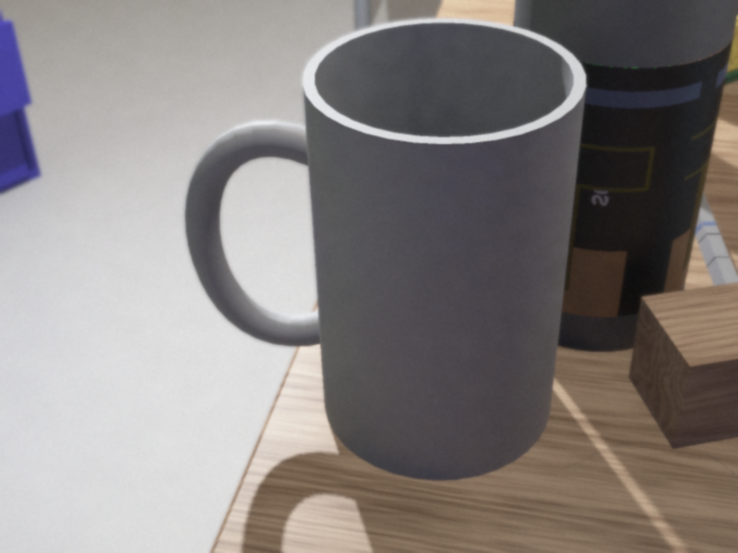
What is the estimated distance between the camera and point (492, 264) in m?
0.26

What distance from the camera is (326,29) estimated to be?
241.6 cm

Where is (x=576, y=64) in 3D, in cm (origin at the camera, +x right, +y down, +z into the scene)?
(5.3, -5.4, 26.7)

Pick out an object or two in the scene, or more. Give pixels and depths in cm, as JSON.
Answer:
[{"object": "mug", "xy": [422, 237], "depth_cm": 25.2}]

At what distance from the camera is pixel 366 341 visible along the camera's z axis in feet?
0.92

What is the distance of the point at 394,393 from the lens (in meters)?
0.28

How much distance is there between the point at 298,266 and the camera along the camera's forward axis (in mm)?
1667

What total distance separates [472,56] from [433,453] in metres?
0.11

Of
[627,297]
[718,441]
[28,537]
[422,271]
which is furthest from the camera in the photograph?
[28,537]

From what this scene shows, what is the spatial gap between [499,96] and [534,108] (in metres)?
0.01

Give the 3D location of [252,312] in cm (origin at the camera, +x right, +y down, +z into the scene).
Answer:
(-3.5, 1.1, 31.1)

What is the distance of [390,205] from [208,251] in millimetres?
70

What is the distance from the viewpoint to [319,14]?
2486mm

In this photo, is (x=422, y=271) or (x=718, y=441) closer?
(x=422, y=271)

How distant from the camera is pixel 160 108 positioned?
2117mm

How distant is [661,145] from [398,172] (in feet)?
0.32

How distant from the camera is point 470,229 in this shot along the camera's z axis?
9.86 inches

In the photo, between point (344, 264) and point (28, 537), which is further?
point (28, 537)
